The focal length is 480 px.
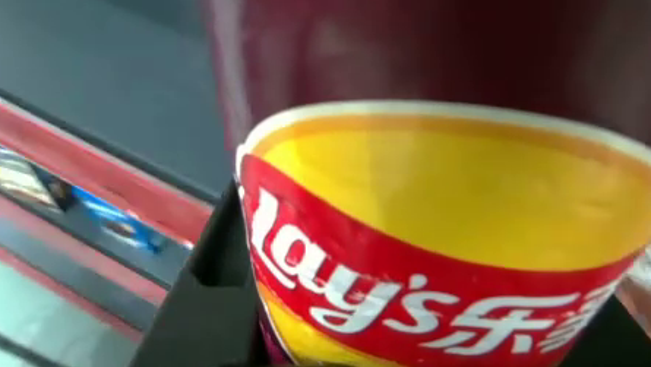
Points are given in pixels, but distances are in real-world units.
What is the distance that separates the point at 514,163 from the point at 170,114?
0.348 metres

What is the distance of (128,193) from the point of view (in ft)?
1.176

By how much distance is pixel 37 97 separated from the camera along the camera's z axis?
37.6 cm

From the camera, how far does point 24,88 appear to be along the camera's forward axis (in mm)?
380

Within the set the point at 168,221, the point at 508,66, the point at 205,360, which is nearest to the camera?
the point at 508,66

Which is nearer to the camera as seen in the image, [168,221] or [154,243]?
[168,221]

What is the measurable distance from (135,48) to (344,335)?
0.393 meters

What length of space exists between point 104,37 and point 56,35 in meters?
0.043

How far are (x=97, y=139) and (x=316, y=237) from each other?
345 mm

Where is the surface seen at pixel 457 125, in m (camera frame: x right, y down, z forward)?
(0.012, -0.005, 0.043)

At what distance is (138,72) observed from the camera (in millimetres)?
384

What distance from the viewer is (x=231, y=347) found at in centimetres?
7.4

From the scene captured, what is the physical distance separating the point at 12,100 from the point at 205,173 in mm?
174

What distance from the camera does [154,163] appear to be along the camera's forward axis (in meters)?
0.342

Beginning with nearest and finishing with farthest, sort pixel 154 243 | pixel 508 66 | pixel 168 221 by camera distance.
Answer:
pixel 508 66 < pixel 168 221 < pixel 154 243

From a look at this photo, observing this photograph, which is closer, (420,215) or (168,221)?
(420,215)

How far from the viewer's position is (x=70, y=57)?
0.395 meters

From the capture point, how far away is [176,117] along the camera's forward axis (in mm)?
360

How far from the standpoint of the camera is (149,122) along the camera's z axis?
1.180 ft

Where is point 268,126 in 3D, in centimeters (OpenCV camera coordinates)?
(-0.6, -0.6, 5.1)

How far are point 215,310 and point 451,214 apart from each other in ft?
0.151

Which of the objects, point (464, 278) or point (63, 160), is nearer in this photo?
point (464, 278)

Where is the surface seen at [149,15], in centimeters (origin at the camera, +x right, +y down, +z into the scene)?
(-15.3, -14.7, 41.6)
